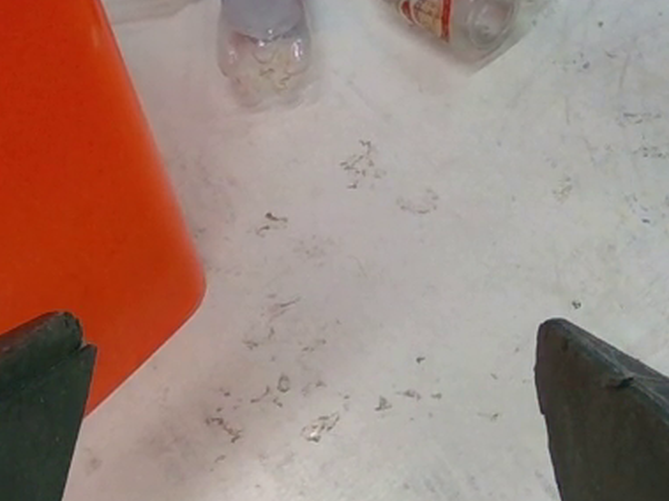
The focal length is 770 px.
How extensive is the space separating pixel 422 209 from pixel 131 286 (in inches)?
7.27

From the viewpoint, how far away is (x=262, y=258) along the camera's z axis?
0.46 m

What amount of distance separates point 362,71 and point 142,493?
0.31 metres

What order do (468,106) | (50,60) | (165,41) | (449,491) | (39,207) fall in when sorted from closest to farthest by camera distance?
1. (50,60)
2. (39,207)
3. (449,491)
4. (468,106)
5. (165,41)

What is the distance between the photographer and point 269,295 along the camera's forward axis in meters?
0.45

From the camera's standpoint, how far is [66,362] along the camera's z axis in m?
0.14

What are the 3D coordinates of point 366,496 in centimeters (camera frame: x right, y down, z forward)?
(1.6, 12.5, 39.0)

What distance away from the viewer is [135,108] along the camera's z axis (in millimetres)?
319

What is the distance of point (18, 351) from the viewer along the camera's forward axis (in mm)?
118

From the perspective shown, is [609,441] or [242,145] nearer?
[609,441]

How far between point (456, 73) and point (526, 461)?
26.4 cm

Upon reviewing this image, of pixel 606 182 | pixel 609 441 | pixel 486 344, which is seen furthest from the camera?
pixel 606 182

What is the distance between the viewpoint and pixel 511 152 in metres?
0.49

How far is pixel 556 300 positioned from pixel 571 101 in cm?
14.7

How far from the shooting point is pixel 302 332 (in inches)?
17.25

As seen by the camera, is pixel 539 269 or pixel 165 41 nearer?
pixel 539 269

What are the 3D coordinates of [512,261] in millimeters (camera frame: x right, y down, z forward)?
(104, 7, 448)

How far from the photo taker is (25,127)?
26.7 centimetres

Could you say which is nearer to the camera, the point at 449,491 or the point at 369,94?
the point at 449,491

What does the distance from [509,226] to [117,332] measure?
23.4 cm

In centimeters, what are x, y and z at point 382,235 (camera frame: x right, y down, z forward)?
(2.9, -0.9, 46.5)

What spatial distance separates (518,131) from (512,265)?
0.10 m

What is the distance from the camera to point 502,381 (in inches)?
16.26
